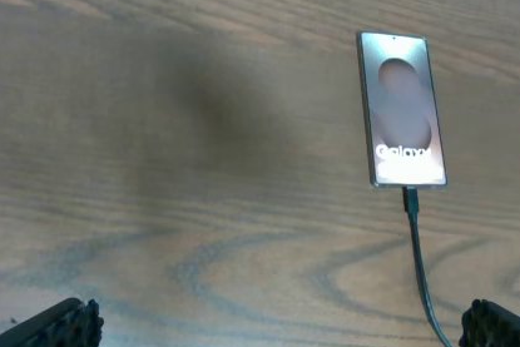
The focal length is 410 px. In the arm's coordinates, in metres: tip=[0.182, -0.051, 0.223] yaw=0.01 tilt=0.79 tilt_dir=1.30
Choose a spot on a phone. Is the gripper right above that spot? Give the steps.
Phone: pixel (401, 120)
Where the gripper would land: (195, 307)
Offset right in the picture ≈ 0.189 m
Offset up in the picture ≈ 0.179 m
Picture right, in the arm's axes = (cos(yaw), sin(yaw)) = (cos(0.01), sin(0.01)) = (1.000, 0.010)
Picture up, in the arm's axes = (-sin(yaw), cos(yaw)) = (-0.010, 1.000)
Move = offset right * picture right + offset up * picture up = 0.189 * (1.000, 0.010) + 0.179 * (-0.010, 1.000) = (0.187, 0.181) m
Goal = tip + move = (0.182, -0.051) + (0.187, 0.181) = (0.369, 0.130) m
Distance to move = sqrt(0.187^2 + 0.181^2) = 0.260 m
Lined up (within 0.02 m)? 0.260 >= 0.02, so no
